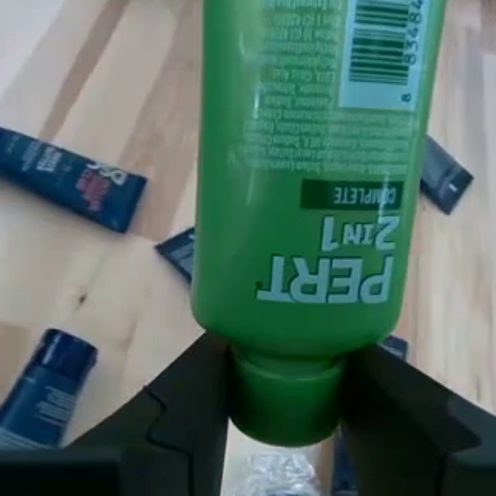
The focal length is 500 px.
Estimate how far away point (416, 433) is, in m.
0.07
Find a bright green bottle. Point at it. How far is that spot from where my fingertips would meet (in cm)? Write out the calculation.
Where the fingertips would meet: at (284, 350), depth ≈ 10.9 cm
Bright green bottle: at (319, 47), depth ≈ 6.9 cm
Forward = object depth - fingertip depth = 6.9 - 10.9 = -4.0 cm
Right of the fingertips ≈ 0.1 cm
Down from the fingertips ≈ -4.8 cm
Total distance = √(forward² + right² + down²) = √((-4.0)² + 0.1² + (-4.8)²) = 6.2 cm
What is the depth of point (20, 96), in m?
0.34
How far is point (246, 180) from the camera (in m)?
0.08
